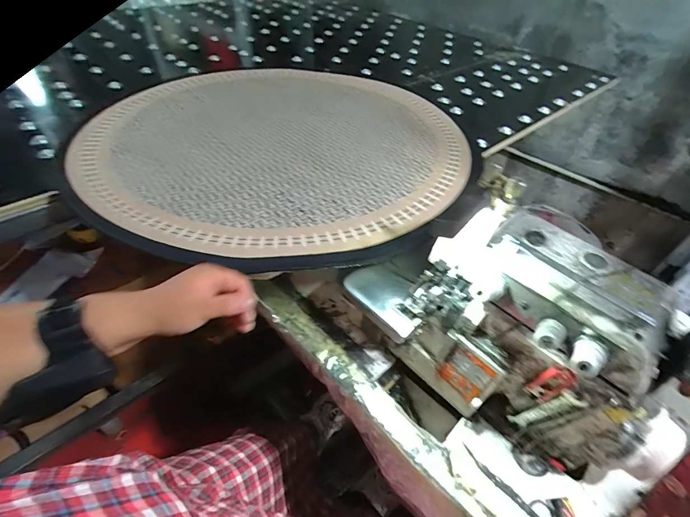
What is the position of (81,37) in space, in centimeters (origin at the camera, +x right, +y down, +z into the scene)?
(-75.3, -63.3, 100.4)

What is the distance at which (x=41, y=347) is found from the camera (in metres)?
0.305

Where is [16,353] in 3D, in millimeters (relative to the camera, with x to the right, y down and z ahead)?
(-278, 81, 297)

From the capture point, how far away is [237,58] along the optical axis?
1034 millimetres

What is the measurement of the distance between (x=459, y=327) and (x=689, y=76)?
1436mm

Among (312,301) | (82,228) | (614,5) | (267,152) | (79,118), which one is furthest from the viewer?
(614,5)

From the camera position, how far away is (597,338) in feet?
1.050

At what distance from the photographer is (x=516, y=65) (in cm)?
113.8

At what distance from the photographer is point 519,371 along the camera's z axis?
38.9 cm

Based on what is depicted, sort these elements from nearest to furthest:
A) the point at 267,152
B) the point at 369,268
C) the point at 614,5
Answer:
1. the point at 369,268
2. the point at 267,152
3. the point at 614,5

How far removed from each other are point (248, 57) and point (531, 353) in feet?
3.443

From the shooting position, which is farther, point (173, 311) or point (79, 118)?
point (79, 118)

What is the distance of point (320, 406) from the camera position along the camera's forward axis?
1019 millimetres

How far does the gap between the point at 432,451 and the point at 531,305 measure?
208 millimetres

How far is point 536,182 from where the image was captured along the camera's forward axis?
1.681m

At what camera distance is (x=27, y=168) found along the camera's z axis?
572 mm

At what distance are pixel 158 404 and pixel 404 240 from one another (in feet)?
3.201

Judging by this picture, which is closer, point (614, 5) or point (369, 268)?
point (369, 268)

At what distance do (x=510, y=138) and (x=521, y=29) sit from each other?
1021 millimetres

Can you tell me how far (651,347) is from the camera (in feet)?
1.001

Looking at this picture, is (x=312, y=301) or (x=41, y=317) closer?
(x=41, y=317)

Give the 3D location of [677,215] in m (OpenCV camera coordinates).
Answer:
(1.341, -0.173, 1.414)

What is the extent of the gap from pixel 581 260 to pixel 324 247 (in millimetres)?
292
